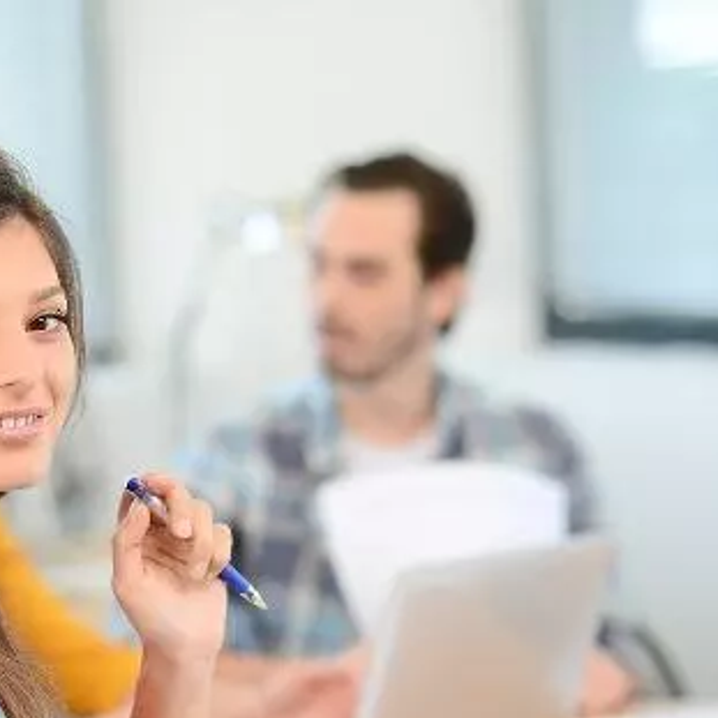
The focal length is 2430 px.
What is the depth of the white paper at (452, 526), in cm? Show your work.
Opposite edges: (342, 594), (562, 487)
Physical size: about 34.4 cm
Size in the image = sqrt((562 - 342)^2 + (594 - 487)^2) = 245 px
Distance = focal length * physical size / size in the image = 2430 * 34.4 / 245 = 341.2 cm
